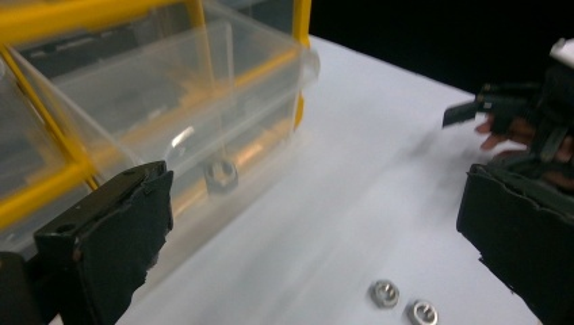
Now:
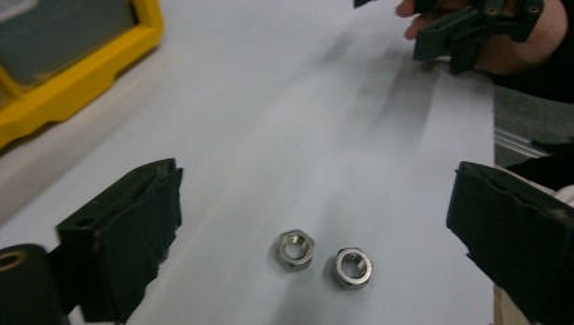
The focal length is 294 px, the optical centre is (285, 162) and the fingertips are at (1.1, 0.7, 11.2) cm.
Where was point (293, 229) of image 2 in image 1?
[385, 278]
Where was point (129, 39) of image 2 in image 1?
[283, 126]
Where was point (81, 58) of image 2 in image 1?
[255, 139]
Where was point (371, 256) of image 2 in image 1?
[438, 308]
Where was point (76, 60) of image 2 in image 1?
[252, 140]
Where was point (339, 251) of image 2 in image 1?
[415, 301]
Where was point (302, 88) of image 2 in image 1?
[394, 175]
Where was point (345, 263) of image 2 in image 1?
[419, 311]
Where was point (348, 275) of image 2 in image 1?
[421, 318]
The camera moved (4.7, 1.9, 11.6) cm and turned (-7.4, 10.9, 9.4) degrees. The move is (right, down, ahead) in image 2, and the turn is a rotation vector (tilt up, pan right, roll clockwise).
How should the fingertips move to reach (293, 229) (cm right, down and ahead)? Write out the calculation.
Same point in image 1: (385, 278)
Lens distortion: small
Without the rotation = (385, 278) rotated by (7.4, -10.9, -9.4) degrees = (336, 220)
Shift in x = 336 − 293 = 43 px
Pixels from centre = 336 − 285 = 51 px
Depth = (focal length × move right − pixels from centre × move ahead) / shift = (294 × 4.7 − 51 × 11.6) / 43 = (1381.8 − 591.6) / 43 = 790.2 / 43 = 18.4 cm
Right of the camera = (x − centre x) × depth / focal length = (293 − 285) × 18.4 / 294 = 0.5 cm
Down from the camera = (y − centre y) × depth / focal length = (229 − 162) × 18.4 / 294 = 4.2 cm
From the fingertips = (right, down, depth) − fingertips = (0.5, 4.2, 18.4) − (1.1, 0.7, 11.2) = (-0.6, 3.5, 7.2) cm
If I closed now, would that point be between the fingertips? no
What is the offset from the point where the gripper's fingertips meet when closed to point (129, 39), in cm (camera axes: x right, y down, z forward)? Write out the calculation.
Same point in image 1: (283, 126)
Lens distortion: small
Without the rotation = (283, 126) rotated by (7.4, -10.9, -9.4) degrees = (216, 91)
Shift in x = 216 − 129 = 87 px
Pixels from centre = 216 − 285 = -69 px
Depth = (focal length × move right − pixels from centre × move ahead) / shift = (294 × 4.7 − (-69) × 11.6) / 87 = (1381.8 − (-800.4)) / 87 = 2182.2 / 87 = 25.1 cm
Right of the camera ≈ -13.5 cm
Down from the camera ≈ -10.5 cm
From the fingertips = (right, down, depth) − fingertips = (-13.5, -10.5, 25.1) − (1.1, 0.7, 11.2) = (-14.6, -11.2, 13.9) cm
If I closed now, would that point be between the fingertips? no
